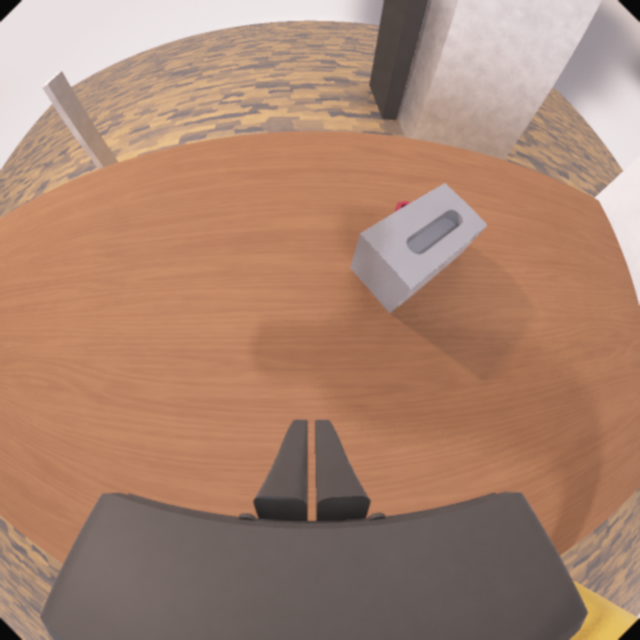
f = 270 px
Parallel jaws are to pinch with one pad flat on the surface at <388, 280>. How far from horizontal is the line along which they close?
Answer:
0 degrees
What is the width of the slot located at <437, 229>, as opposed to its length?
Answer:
1.7 cm
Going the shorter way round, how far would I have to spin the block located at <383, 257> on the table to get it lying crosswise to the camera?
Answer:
38 degrees
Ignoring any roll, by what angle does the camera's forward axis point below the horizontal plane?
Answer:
74 degrees
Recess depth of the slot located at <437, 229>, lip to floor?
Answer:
1.3 cm
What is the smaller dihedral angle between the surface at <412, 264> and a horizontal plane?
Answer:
0 degrees
